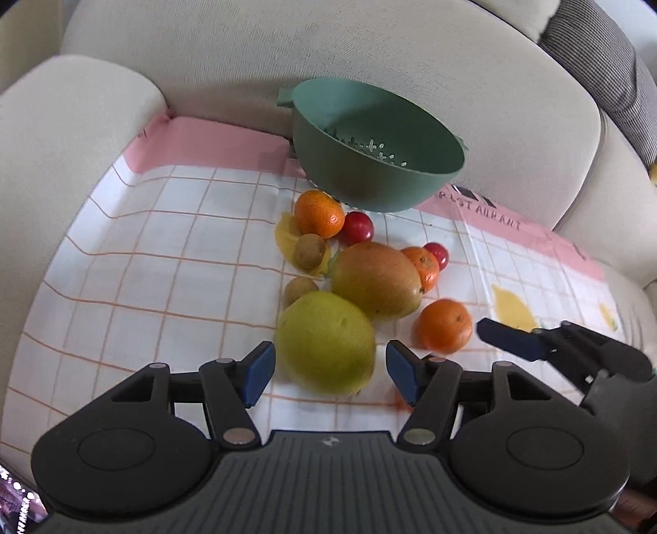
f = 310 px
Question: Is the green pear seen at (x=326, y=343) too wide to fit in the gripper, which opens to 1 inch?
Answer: yep

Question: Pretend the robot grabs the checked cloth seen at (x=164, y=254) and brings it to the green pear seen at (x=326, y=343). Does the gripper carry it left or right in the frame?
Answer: right

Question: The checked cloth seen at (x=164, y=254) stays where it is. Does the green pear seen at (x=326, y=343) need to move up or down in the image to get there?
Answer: up

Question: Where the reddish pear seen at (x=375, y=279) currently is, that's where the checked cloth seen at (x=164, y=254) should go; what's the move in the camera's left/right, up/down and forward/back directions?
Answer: right by 6.7 inches, down by 0.8 inches, back by 0.5 inches

